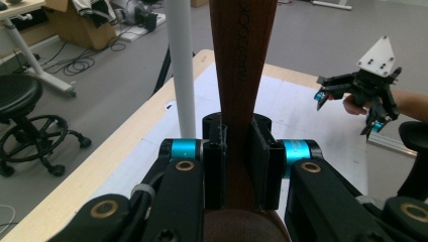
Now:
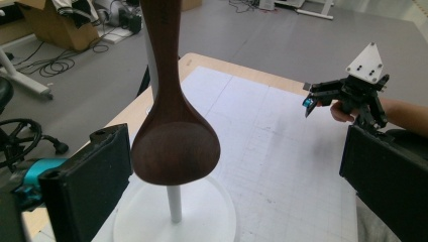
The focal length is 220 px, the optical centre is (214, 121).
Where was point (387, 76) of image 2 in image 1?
[399, 69]
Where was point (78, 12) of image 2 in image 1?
[97, 13]
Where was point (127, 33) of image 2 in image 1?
[143, 31]
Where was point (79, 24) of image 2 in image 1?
[98, 24]
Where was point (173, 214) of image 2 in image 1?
hidden
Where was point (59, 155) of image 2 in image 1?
[83, 149]
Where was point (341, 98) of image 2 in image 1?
[353, 91]
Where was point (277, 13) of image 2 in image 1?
[292, 5]
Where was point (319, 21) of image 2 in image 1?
[337, 12]
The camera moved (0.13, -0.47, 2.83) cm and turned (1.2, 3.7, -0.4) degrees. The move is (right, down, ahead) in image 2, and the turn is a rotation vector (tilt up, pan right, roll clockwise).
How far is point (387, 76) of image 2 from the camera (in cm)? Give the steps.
Same point in image 1: (399, 69)
Lens distortion: small
Corrected for the turn = (399, 69) rotated by (-1.2, -3.7, 0.4) degrees = (376, 77)
Shift in x = 376 - 387 = -11 px
Pixels from centre = 376 - 214 = 162 px
Depth = (focal length * move right - pixels from centre * move ahead) / shift = (220 * 0.13 - 162 * 2.83) / (-11) = (28.6 - 458.46) / (-11) = -429.86 / (-11) = 39.1 cm
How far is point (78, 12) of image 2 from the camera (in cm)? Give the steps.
Same point in image 1: (97, 13)
Lens distortion: small
Corrected for the turn = (97, 13) rotated by (-1.2, -3.7, 0.4) degrees = (80, 14)
Shift in x = 80 - 78 = 2 px, too small to triangulate
Depth by eye: about 169.3 cm
